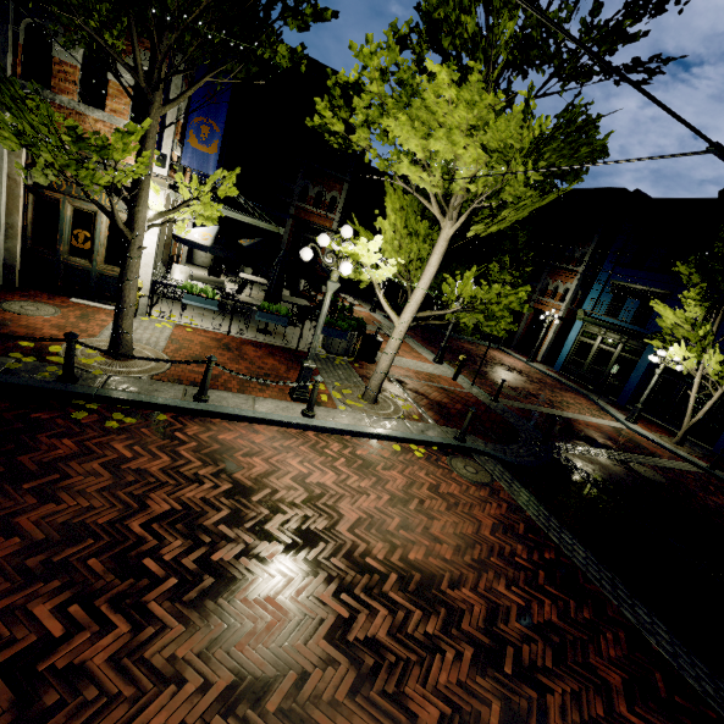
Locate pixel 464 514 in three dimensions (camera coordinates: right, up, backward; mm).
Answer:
(1735, -2584, -6477)

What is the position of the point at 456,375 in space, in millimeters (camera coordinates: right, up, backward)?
(3490, -527, -14377)

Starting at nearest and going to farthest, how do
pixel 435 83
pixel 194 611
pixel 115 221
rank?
pixel 194 611 < pixel 435 83 < pixel 115 221

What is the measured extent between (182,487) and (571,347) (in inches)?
1026

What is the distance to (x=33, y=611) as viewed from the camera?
318 centimetres

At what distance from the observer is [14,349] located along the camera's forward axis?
6784 mm

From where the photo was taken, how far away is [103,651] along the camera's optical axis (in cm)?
306

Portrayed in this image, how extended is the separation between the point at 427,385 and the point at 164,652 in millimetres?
10479

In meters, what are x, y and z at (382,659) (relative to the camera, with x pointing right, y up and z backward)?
(0.20, -2.88, -3.67)

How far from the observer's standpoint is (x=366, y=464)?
704 cm

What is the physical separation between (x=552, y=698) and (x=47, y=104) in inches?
390

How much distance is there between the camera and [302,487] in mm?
5812

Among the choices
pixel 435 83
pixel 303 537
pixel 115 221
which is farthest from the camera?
pixel 115 221

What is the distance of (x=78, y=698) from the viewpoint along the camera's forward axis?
8.98 ft

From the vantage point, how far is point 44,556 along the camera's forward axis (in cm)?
365

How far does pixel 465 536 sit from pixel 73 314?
9543 mm

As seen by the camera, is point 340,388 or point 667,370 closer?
point 340,388

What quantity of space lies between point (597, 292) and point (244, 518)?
26.2 meters

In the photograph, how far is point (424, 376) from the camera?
44.9 ft

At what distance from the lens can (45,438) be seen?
16.8 ft

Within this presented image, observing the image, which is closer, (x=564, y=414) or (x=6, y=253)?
(x=6, y=253)

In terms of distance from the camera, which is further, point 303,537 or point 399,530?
point 399,530

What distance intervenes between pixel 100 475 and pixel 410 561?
4054 mm
